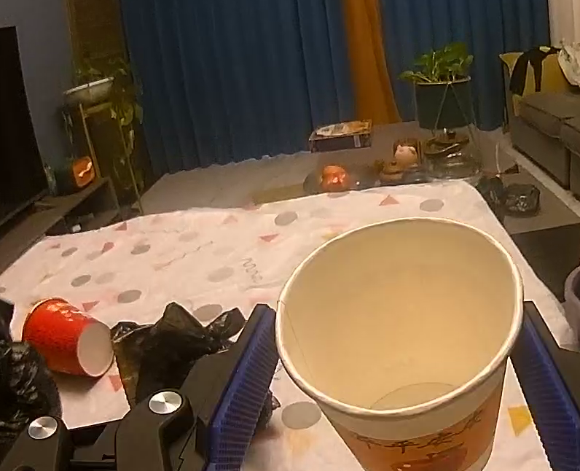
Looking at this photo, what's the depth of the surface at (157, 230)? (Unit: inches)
27.4

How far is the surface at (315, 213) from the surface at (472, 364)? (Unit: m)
0.503

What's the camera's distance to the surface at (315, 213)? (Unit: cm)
62.8

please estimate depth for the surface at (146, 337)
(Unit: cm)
30.9

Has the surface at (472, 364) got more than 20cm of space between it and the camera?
no

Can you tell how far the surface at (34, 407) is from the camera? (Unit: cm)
16.2

